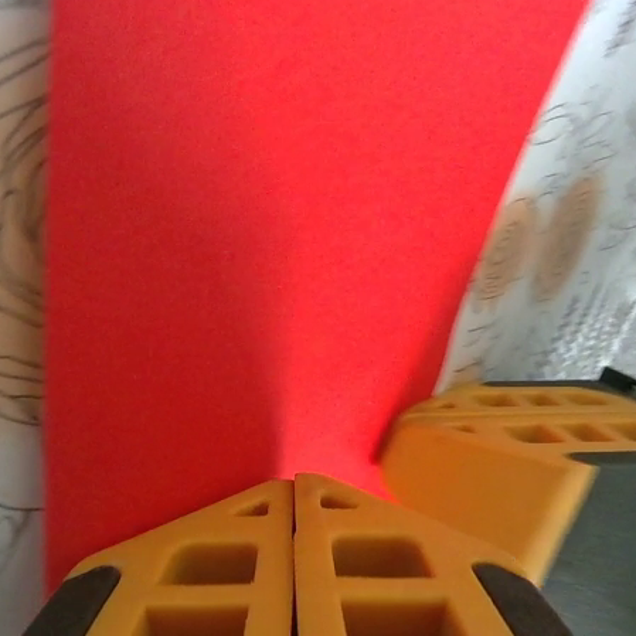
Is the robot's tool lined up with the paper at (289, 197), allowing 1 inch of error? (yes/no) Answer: No.
